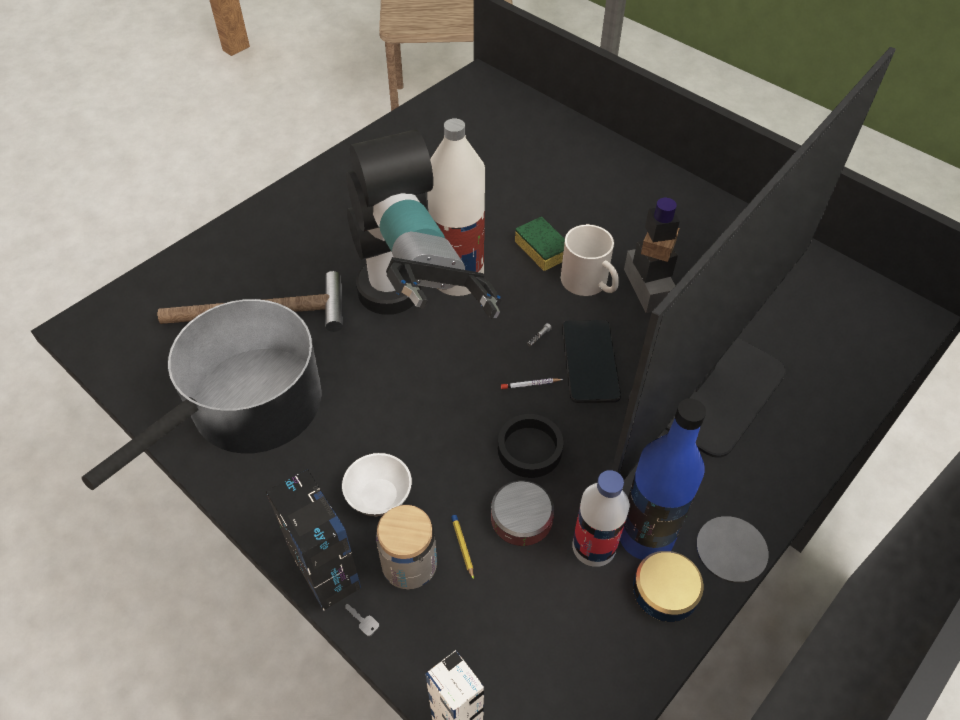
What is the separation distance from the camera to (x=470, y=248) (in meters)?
1.32

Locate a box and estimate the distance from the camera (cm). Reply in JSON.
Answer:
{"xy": [315, 538], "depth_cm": 94.6}

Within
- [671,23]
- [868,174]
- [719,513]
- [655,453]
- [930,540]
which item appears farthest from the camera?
[671,23]

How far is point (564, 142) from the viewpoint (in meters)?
1.65

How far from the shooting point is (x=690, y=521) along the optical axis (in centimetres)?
115.0

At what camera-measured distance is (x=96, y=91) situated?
3.24 meters

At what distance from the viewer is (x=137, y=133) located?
308.2cm

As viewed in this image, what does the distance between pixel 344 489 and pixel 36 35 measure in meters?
3.25

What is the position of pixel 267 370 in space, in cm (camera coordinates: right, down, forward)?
(-33.0, 1.6, 130.0)

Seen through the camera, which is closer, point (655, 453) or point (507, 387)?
point (655, 453)

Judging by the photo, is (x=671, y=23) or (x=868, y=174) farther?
(x=671, y=23)

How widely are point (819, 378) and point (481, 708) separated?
74.9 cm

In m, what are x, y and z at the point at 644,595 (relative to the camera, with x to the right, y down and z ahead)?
(0.207, 0.296, 1.050)

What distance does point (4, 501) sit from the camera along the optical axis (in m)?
2.16

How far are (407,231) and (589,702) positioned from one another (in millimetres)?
607

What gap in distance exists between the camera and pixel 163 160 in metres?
2.99

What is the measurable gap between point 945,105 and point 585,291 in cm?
220.0

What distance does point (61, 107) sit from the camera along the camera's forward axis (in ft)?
10.42
